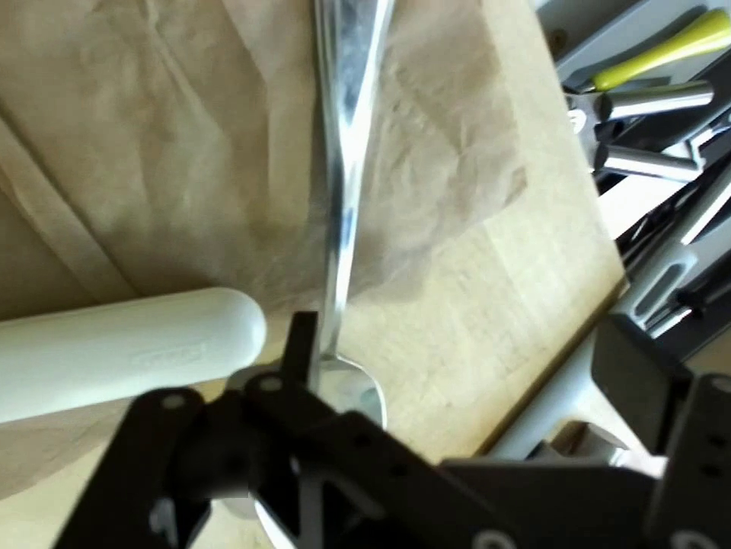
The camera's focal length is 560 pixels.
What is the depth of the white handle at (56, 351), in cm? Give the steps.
Physical size: about 2.7 cm
Opposite edges: (50, 314), (66, 409)
Apparent size = sqrt((66 - 50)^2 + (409 - 314)^2) = 96 px
Distance from the camera = focal length * physical size / apparent size = 560 * 2.7 / 96 = 15.8 cm
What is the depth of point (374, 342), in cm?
20.5
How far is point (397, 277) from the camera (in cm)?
19.6
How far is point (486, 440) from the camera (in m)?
0.25
